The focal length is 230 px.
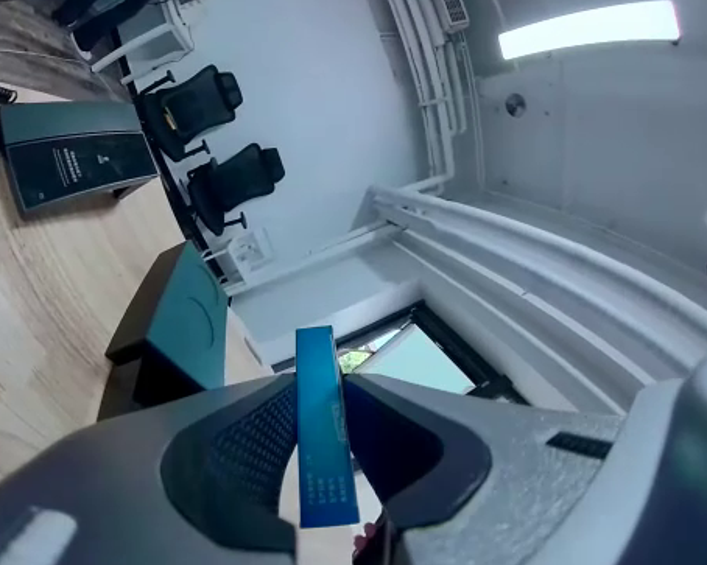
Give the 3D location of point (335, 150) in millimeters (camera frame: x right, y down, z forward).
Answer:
(-163, -1377, 2215)

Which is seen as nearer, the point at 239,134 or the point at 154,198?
the point at 154,198

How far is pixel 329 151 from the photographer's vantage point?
7.223 feet

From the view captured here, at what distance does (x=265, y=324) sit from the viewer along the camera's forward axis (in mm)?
1867

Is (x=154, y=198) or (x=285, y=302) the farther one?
(x=285, y=302)

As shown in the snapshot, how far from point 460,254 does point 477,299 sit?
38.5 centimetres

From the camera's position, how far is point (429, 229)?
1.827 m

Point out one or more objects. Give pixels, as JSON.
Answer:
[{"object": "small package", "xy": [321, 455]}]

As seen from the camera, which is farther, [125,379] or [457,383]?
[457,383]

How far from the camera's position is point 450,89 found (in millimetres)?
1889

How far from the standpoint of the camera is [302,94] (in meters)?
1.825

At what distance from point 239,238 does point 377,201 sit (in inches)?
62.62

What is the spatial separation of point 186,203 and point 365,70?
229.0cm

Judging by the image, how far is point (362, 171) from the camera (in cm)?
243.3

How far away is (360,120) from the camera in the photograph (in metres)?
2.153

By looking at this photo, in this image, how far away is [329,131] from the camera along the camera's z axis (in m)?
2.099

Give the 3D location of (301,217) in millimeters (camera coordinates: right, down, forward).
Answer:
(-557, -708, 2422)

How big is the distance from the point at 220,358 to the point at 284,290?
6.611 feet
